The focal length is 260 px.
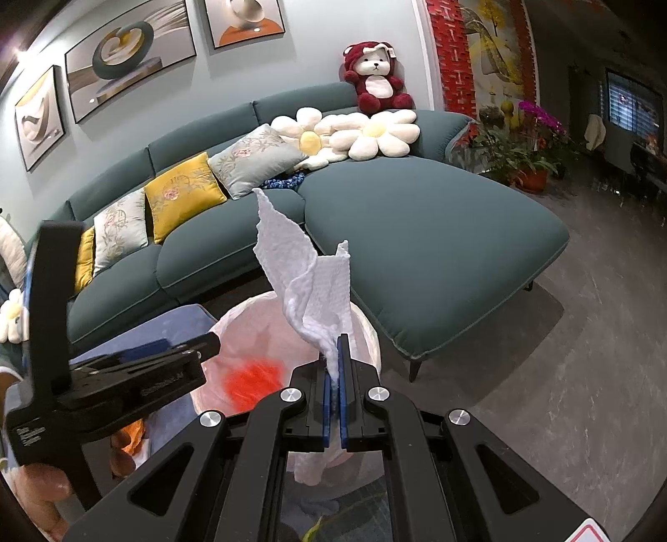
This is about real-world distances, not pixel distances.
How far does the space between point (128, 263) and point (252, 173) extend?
757 millimetres

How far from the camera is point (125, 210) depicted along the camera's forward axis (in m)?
1.027

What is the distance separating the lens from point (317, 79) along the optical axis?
1.407 m

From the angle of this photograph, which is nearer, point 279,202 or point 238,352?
point 238,352

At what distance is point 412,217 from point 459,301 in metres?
0.322

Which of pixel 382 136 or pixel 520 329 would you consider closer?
pixel 520 329

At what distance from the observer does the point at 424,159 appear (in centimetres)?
116.1

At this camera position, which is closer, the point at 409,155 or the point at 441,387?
the point at 441,387

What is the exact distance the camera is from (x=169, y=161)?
120.2cm

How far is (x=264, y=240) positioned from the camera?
13.0 cm

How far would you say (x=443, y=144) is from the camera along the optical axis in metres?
1.118

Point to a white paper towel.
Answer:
(309, 288)

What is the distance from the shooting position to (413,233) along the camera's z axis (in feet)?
2.211

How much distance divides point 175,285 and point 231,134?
3.193 feet

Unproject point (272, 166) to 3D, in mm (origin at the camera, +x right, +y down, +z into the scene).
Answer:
(-306, -549, 1138)

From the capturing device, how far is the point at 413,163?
1.079 m

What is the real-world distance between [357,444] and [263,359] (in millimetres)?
387

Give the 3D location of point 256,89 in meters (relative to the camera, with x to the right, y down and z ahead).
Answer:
(-0.518, -1.247, 1.292)
